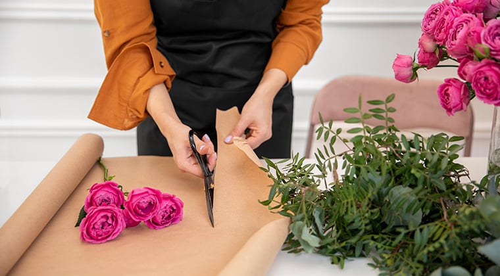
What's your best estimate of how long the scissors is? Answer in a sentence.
The estimate for the length of the scissors is 0.6 ft.
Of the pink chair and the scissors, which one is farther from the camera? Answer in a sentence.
Of the scissors and the pink chair, the more distant from the viewpoint is the pink chair.
